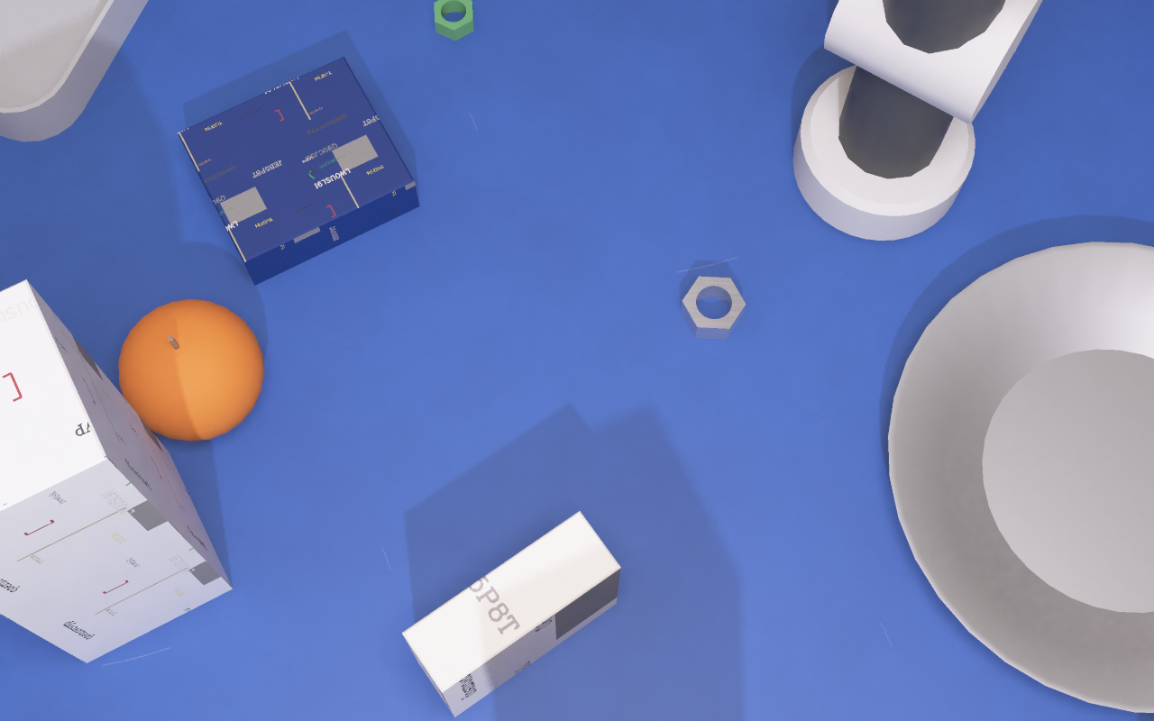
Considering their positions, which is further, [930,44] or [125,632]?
[125,632]

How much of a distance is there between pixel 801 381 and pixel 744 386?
0.087ft

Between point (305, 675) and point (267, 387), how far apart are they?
13.5cm

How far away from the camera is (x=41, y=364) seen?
515 millimetres

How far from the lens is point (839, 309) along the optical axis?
0.739 m

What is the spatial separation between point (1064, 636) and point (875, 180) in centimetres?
22.1

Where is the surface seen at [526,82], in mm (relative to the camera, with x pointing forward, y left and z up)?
(781, 25, 139)

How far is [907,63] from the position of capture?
625mm

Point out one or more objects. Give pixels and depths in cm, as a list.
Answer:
- nut (717, 291): 73.4 cm

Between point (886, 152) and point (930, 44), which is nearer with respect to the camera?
point (930, 44)

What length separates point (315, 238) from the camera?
73.1cm

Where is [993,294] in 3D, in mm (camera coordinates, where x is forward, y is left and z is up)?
(720, -192, 31)

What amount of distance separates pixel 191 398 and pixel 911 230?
340 mm

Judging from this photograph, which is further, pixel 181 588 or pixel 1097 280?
pixel 1097 280

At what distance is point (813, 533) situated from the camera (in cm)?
70.1

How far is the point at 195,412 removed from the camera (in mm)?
672

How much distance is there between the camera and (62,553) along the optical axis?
556 millimetres

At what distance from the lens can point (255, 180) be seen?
0.730 metres
